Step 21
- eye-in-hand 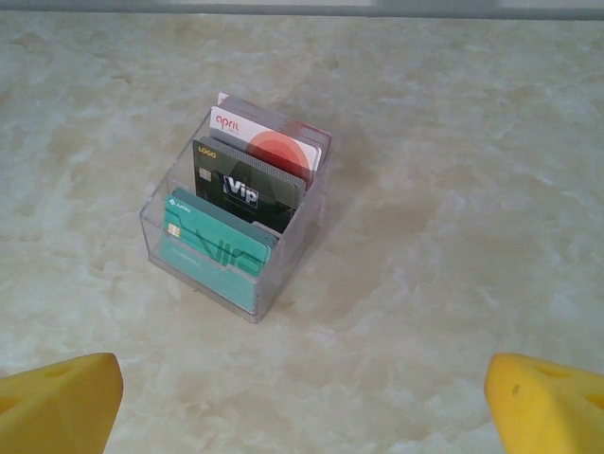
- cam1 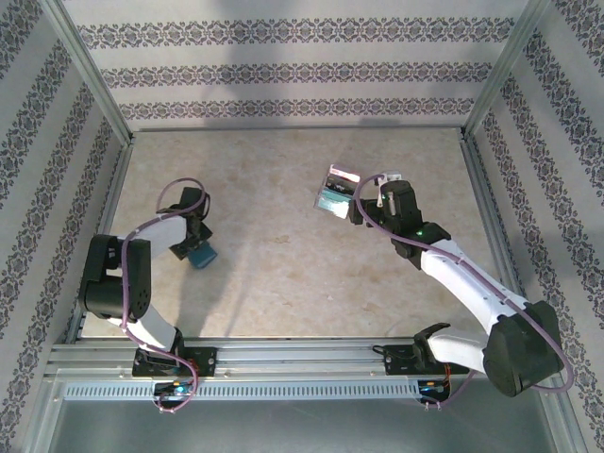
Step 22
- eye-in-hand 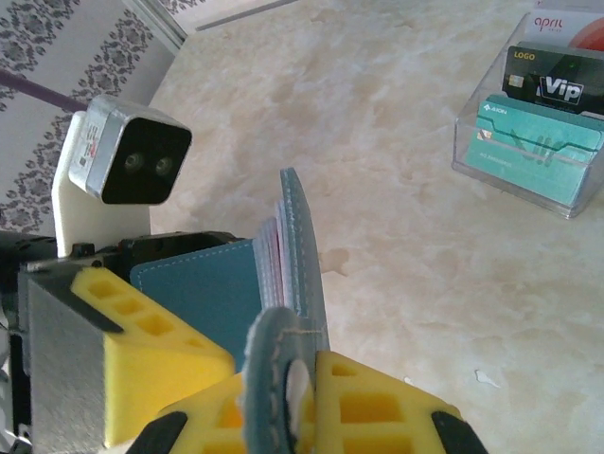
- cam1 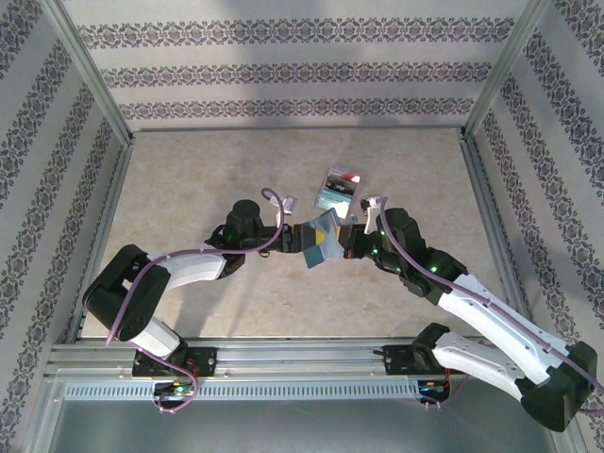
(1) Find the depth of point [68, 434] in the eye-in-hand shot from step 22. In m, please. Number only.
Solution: 0.112
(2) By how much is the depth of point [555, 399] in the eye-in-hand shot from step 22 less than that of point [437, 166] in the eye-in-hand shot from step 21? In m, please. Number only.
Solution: 0.091
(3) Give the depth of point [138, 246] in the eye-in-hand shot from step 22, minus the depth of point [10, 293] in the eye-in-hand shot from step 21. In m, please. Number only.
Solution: -0.111
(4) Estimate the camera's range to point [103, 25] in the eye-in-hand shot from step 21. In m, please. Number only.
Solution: 0.448
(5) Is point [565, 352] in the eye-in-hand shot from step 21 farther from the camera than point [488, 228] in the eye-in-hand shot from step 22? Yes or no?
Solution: No.
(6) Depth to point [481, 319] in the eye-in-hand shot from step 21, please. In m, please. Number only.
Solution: 0.258
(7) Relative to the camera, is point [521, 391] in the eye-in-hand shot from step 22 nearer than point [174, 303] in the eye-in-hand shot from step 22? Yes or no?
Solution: No.
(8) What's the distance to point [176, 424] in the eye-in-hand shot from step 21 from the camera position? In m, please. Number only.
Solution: 0.237
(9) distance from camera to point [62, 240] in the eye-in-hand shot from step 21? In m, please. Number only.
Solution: 0.308
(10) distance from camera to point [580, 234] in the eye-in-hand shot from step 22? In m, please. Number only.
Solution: 0.263
